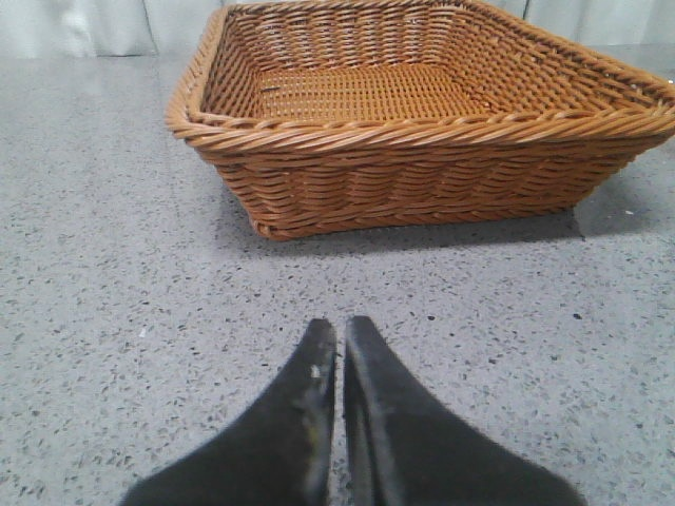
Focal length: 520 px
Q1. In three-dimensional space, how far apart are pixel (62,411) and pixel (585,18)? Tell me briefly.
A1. My estimate is 700 mm.

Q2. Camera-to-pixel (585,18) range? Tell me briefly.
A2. Maybe 650 mm.

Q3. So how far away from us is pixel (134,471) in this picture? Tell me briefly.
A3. It's roughly 154 mm from the lens.

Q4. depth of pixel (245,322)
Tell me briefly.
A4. 209 mm from the camera.

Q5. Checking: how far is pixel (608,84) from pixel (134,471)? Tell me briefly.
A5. roughly 293 mm

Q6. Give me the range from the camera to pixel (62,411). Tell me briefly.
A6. 172 mm, roughly.

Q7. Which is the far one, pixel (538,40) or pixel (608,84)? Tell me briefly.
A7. Pixel (538,40) is deeper.

